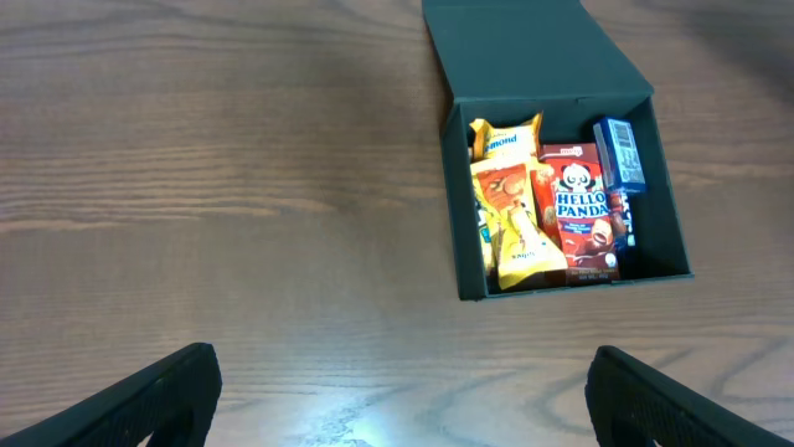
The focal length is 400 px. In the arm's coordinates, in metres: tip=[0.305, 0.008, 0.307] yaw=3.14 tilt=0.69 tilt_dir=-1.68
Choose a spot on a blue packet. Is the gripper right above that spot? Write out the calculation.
Blue packet: pixel (624, 179)
Going straight down, the gripper lands at: (368, 327)
Offset right in the picture ≈ 0.244 m
Offset up in the picture ≈ 0.143 m
Picture right, in the arm's axes = (cos(yaw), sin(yaw)) = (cos(3.14), sin(3.14)) = (-1.000, 0.002)
Picture up, in the arm's axes = (-sin(yaw), cos(yaw)) = (-0.002, -1.000)
Move = offset right · picture right + offset up · picture up = 0.244 · (-1.000, 0.002) + 0.143 · (-0.002, -1.000) = (-0.244, -0.143) m
New position = tip + move = (0.305, 0.008) + (-0.244, -0.143) = (0.061, -0.135) m
Length of the move = √((-0.244)² + (-0.143)²) = 0.283 m
Lined up (within 0.02 m)? 0.283 ≥ 0.02, so no
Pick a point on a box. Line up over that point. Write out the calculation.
Box: pixel (530, 57)
Going straight down, the gripper lands at: (368, 327)
Offset right in the picture ≈ 0.160 m
Offset up in the picture ≈ 0.276 m
Picture right, in the arm's axes = (cos(yaw), sin(yaw)) = (cos(3.14), sin(3.14)) = (-1.000, 0.002)
Picture up, in the arm's axes = (-sin(yaw), cos(yaw)) = (-0.002, -1.000)
Move = offset right · picture right + offset up · picture up = 0.160 · (-1.000, 0.002) + 0.276 · (-0.002, -1.000) = (-0.161, -0.276) m
New position = tip + move = (0.305, 0.008) + (-0.161, -0.276) = (0.144, -0.268) m
Length of the move = √((-0.161)² + (-0.276)²) = 0.320 m
Lined up to begin with (within 0.02 m)? 0.320 ≥ 0.02, so no
